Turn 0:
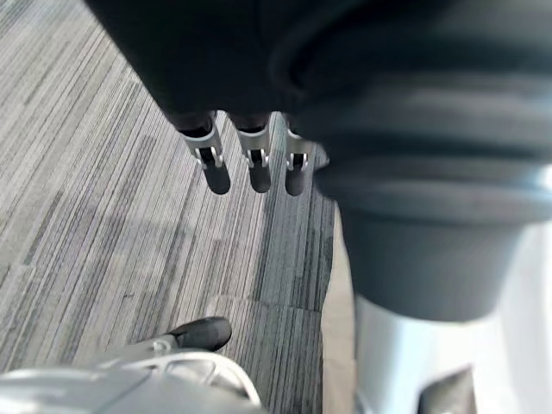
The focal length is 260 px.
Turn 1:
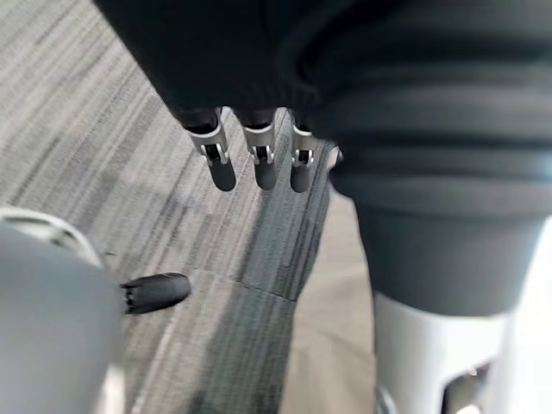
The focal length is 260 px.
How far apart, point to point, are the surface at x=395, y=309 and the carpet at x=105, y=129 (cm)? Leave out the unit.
59.7
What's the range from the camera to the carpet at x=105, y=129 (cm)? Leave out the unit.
49.9
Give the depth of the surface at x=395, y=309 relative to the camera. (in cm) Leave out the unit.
7.0
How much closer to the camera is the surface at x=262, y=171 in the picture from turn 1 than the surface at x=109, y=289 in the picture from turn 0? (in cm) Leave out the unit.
27.0
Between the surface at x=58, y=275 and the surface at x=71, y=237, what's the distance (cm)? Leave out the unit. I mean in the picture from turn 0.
6.4
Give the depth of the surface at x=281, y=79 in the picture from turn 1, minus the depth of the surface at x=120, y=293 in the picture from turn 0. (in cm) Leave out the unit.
-38.4
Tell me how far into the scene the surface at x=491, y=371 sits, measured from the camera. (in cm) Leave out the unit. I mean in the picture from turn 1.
7.1
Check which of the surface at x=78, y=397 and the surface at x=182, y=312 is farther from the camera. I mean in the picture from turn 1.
surface at x=182, y=312
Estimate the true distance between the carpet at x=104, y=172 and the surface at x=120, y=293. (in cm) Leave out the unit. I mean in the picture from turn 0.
22.5
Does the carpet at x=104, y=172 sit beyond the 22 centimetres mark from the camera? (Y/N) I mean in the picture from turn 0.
Y
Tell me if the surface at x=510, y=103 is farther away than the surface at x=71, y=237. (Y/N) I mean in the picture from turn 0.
N
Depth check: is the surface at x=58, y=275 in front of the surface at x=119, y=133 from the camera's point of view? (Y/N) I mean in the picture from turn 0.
Y
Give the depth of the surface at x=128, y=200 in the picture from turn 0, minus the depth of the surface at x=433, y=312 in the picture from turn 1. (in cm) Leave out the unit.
42.9
